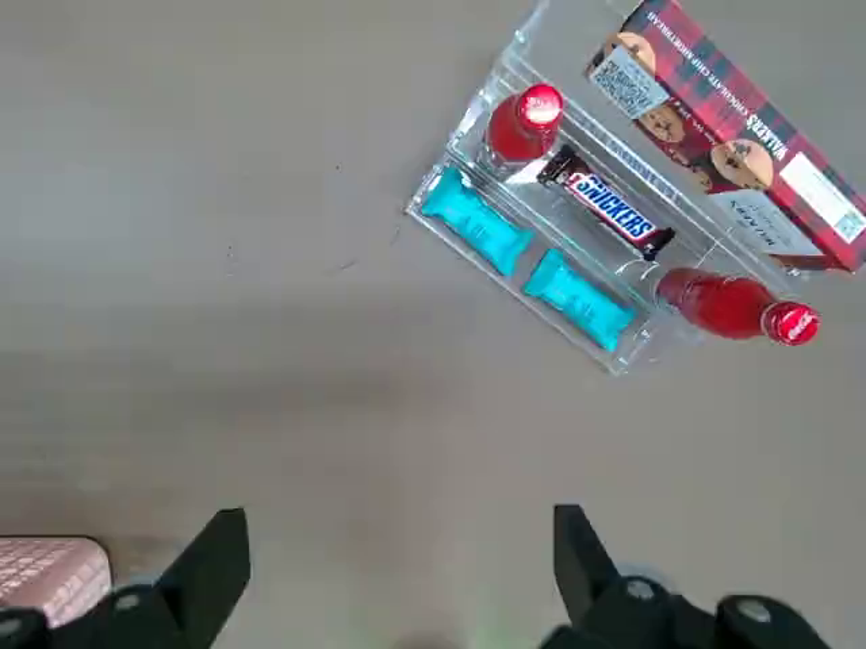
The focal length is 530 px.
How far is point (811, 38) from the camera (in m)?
0.555
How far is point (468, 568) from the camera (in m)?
0.675
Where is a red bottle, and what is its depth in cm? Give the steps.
Location: (732, 307)
Edge pixels: (733, 339), (743, 277)
Size in the image = √((743 - 733)² + (339 - 277)²) = 63 px
True size ≈ 4.9 cm
Distance = focal length · true size / size in the image = 530 · 4.9 / 63 = 41.2 cm
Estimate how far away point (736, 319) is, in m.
0.401
